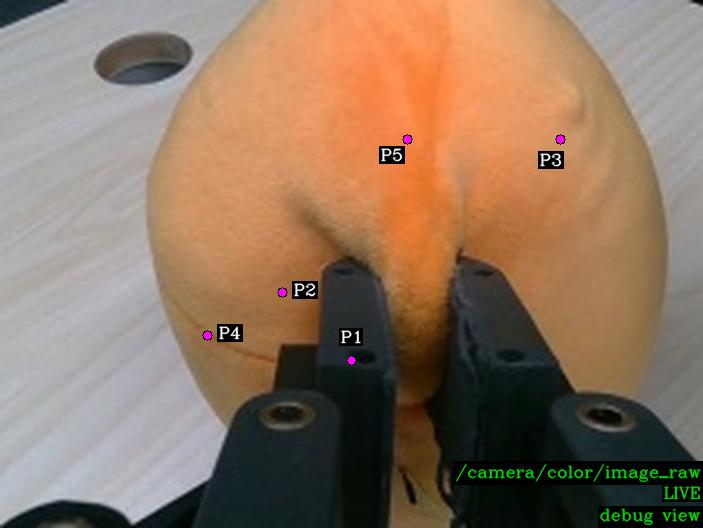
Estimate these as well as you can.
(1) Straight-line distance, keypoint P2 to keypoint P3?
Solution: 5.0 cm
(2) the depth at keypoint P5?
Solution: 10.0 cm
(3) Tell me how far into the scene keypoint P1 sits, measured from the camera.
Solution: 7.8 cm
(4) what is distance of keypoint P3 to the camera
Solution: 10.7 cm
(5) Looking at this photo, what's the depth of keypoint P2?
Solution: 10.8 cm
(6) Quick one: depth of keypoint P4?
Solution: 12.1 cm
